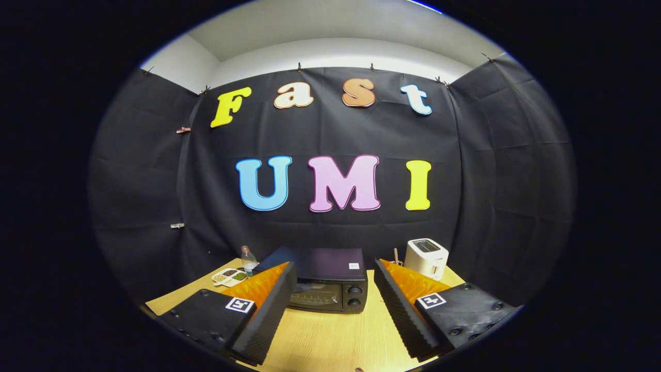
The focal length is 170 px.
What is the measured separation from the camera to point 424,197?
31.13 inches

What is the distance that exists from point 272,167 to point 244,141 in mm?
262

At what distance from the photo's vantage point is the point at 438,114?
30.98 inches

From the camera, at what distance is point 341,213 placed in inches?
31.31

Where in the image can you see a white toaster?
(426,257)

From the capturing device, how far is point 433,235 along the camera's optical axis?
0.795 m

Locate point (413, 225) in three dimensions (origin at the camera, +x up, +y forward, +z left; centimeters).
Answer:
(-22.4, 79.5, -41.4)

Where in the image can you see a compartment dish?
[230, 276]

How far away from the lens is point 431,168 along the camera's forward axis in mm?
791

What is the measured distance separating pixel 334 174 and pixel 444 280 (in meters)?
0.769

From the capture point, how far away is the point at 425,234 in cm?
79.5

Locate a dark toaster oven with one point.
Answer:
[323, 284]

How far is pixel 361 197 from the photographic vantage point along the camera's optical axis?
2.581 ft

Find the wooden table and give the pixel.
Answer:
[330,335]

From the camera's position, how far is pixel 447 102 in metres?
0.783

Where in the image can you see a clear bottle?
(248,259)

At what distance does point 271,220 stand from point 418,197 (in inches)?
30.37

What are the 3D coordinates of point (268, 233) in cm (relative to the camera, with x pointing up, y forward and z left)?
(-27.7, 79.9, 35.4)

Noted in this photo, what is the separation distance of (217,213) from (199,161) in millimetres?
380
